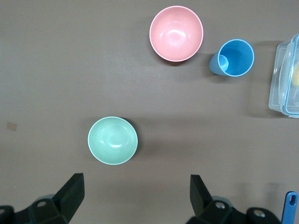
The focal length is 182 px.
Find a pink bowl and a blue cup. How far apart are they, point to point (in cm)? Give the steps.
Pink bowl: pixel (176, 33), depth ≈ 48.9 cm
Blue cup: pixel (233, 58), depth ≈ 47.9 cm
Offset across the image ≈ 16.8 cm
Depth offset = 48.9 - 47.9 = 1.0 cm
Straight-line distance = √(offset across the image² + depth offset²) = √(16.8² + 1.0²) = 16.8 cm
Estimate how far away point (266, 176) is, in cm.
55.4
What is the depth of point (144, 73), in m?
0.52
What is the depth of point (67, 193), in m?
0.12
